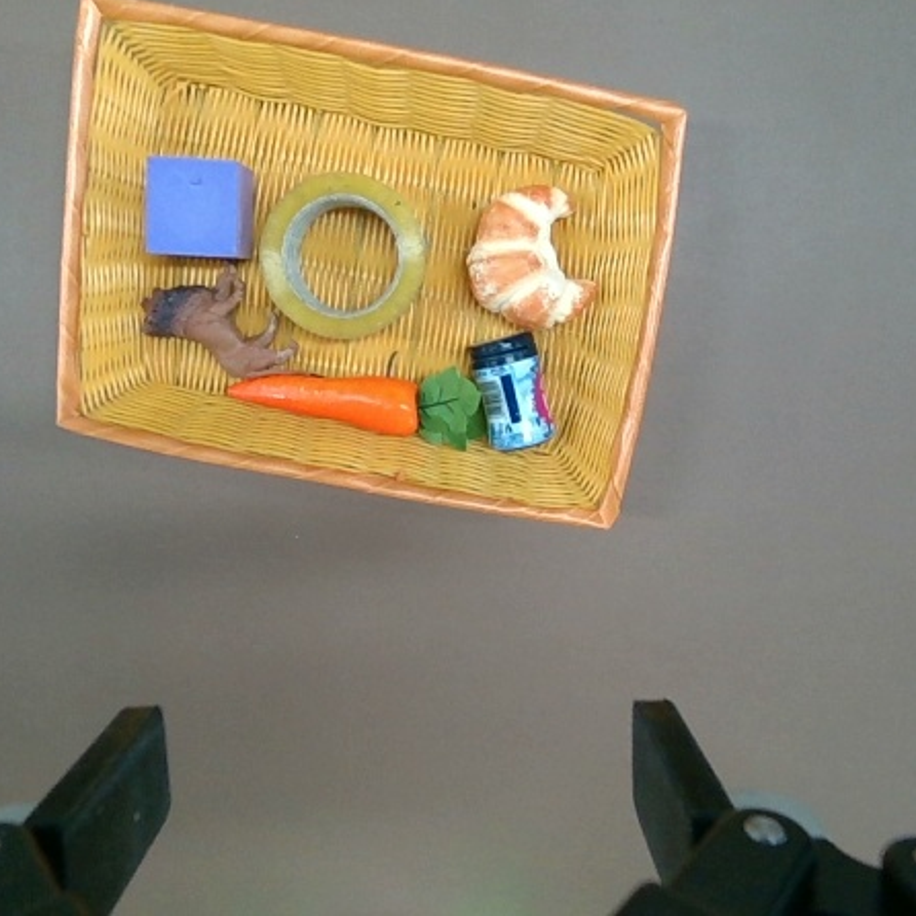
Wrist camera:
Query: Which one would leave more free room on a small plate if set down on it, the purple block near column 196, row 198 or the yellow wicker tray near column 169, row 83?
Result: The purple block
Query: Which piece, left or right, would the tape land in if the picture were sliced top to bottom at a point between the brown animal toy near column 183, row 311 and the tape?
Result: Right
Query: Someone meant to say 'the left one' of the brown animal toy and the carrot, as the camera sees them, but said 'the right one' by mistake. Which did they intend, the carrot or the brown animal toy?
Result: The brown animal toy
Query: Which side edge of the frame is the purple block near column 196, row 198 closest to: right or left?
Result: Left
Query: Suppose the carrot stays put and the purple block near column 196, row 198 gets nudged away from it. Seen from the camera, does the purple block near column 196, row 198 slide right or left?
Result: Left
